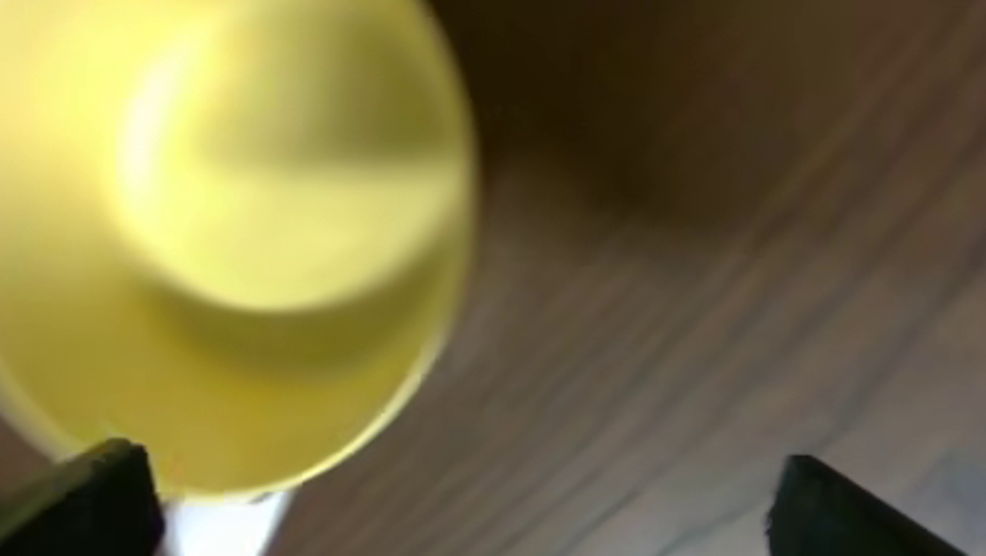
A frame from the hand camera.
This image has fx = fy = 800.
Tell me how far the end effector's fingertips are from the yellow bowl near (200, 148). (in mm)
131 millimetres
